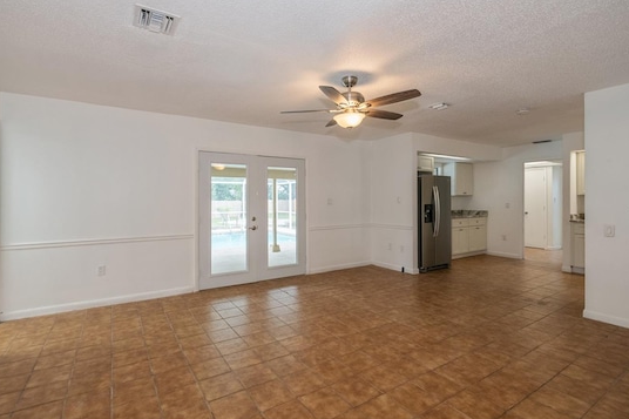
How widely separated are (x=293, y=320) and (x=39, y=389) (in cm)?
223

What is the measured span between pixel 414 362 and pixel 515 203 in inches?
241

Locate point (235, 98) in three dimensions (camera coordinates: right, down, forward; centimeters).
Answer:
(-96, -133, 367)

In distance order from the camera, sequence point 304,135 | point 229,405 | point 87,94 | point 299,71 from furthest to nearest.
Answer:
point 304,135 > point 87,94 > point 299,71 > point 229,405

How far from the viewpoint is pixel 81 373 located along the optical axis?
238 centimetres

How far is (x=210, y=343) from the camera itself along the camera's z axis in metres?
2.93

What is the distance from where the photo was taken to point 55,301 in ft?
11.9

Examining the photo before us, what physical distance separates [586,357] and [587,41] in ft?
8.48

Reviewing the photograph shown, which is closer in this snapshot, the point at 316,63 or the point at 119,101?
the point at 316,63

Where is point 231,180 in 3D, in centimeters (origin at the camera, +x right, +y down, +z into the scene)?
(-133, -47, 488)

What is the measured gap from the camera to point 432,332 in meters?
3.27

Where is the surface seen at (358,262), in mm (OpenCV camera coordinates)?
(868, 1073, 6402)

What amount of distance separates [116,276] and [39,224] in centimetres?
107

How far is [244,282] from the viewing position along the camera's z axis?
502cm

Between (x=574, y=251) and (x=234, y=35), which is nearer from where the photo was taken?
(x=234, y=35)

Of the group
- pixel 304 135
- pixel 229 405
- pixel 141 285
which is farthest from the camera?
pixel 304 135

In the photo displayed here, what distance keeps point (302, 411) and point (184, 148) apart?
378cm

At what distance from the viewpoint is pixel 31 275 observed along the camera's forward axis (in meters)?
3.50

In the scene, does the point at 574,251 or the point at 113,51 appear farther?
the point at 574,251

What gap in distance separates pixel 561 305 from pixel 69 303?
6.16m

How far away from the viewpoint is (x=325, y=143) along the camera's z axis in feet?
19.4

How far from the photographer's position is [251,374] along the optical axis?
95.2 inches

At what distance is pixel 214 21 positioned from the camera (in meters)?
2.10
